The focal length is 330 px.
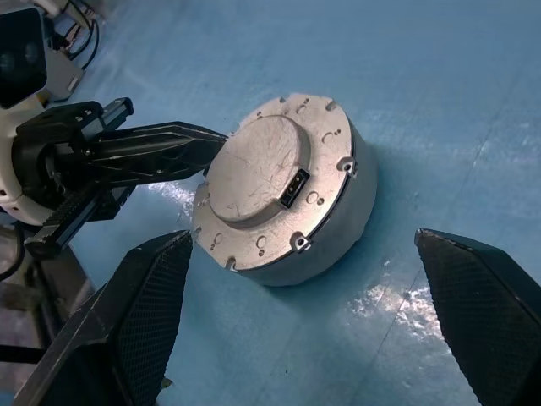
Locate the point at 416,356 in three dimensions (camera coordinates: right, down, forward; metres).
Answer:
(0.063, 0.064, 0.137)

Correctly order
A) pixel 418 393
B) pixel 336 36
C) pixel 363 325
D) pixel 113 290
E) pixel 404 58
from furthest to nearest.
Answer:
pixel 336 36 → pixel 404 58 → pixel 363 325 → pixel 418 393 → pixel 113 290

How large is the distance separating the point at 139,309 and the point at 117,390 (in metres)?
0.015

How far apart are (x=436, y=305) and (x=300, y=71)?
21.5 centimetres

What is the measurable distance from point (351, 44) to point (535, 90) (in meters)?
0.123

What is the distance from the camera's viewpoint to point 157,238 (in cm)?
9.2

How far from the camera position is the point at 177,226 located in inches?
10.43

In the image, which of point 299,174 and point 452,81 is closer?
point 299,174

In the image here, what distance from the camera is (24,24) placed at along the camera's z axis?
0.149 meters

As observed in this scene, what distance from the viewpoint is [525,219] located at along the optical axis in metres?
0.133

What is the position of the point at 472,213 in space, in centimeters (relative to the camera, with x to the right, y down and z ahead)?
(9.1, 0.5, 14.5)

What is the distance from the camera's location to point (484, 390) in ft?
0.224

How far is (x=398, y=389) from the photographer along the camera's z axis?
0.445ft

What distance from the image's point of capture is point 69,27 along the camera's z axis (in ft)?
2.561

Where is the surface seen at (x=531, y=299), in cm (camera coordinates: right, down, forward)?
(4.9, 1.8, 6.1)

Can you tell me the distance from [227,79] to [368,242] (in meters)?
0.226

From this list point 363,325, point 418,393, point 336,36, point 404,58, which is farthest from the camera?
point 336,36

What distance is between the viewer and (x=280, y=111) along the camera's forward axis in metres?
0.179

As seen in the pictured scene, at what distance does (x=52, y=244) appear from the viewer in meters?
0.137

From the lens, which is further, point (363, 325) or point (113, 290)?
point (363, 325)

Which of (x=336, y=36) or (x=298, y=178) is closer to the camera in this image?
(x=298, y=178)

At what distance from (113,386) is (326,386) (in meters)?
0.118
